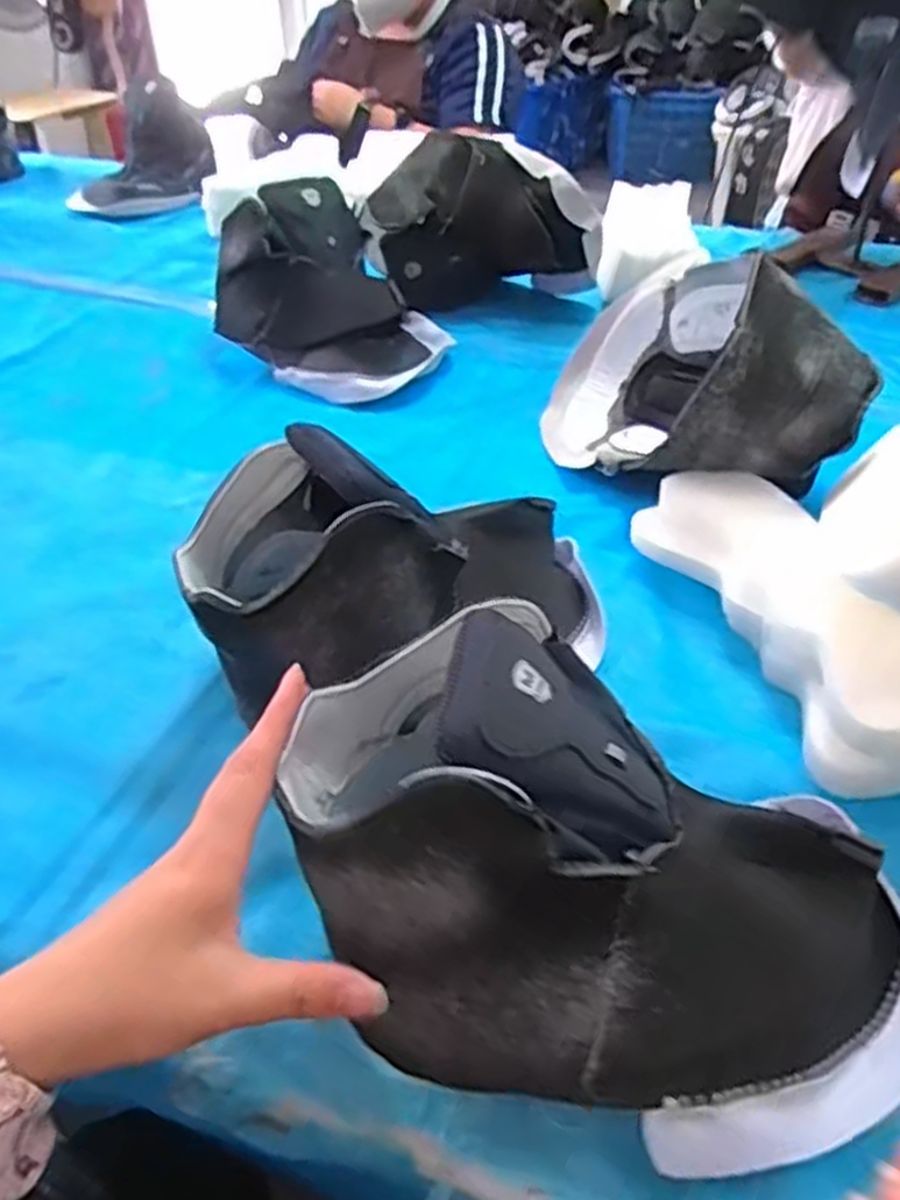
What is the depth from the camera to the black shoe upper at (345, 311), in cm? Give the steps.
Edges: (236, 206), (383, 400)
Real size parallel to the image plane ≈ 23.6 cm
Apparent size = √((383 - 236)² + (400 - 206)²) = 243 px
Focal length ≈ 910 px
Distance = focal length × real size / apparent size = 910 × 23.6 / 243 = 88.4 cm
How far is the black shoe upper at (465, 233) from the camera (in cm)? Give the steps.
Edges: (360, 222), (601, 222)
Real size parallel to the image plane ≈ 25.9 cm
Apparent size = 601 - 360 = 241 px
Distance = focal length × real size / apparent size = 910 × 25.9 / 241 = 97.8 cm
